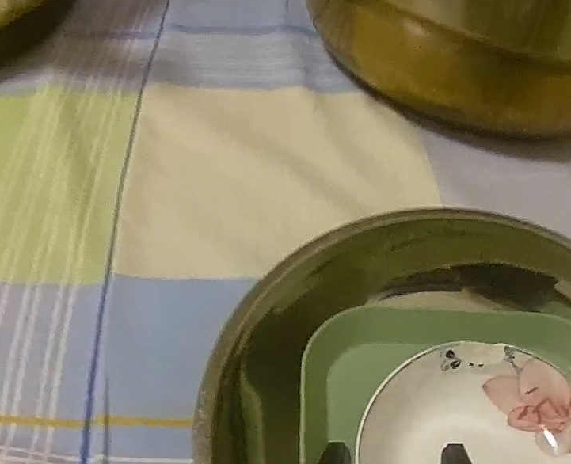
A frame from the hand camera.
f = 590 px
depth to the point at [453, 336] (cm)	24
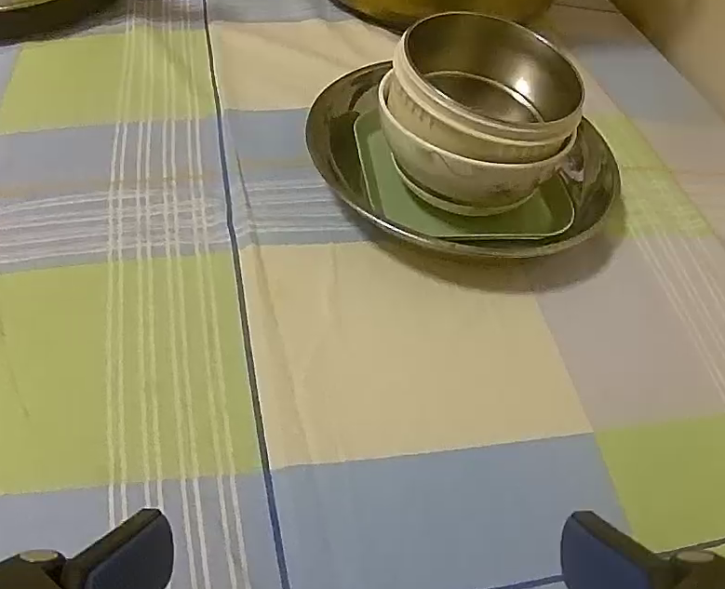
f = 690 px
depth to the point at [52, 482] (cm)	30
